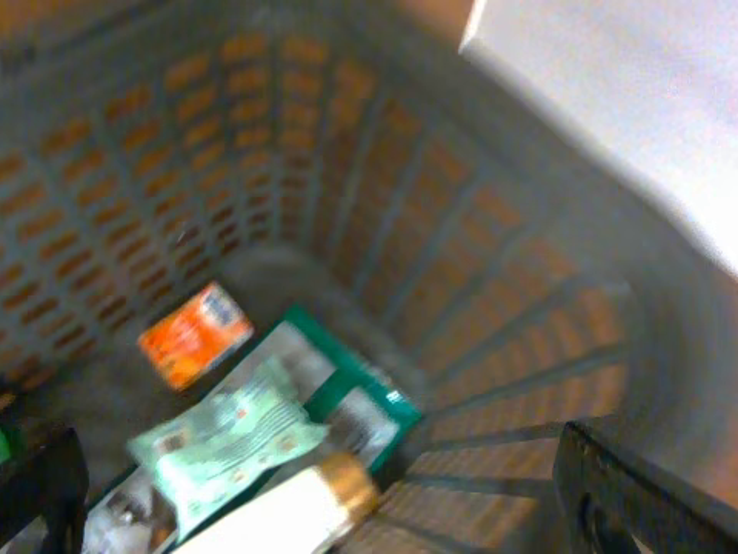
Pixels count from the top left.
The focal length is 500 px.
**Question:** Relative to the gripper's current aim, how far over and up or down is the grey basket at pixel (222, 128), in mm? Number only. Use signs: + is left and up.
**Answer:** (66, 17)

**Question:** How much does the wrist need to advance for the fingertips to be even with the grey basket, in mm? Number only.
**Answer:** 259

